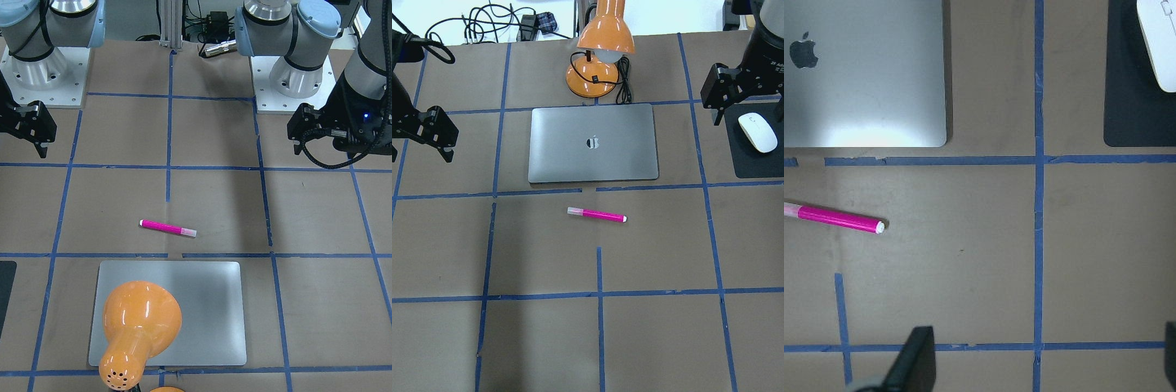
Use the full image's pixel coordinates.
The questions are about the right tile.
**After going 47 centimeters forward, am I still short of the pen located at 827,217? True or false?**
False.

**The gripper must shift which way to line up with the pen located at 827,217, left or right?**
Left.

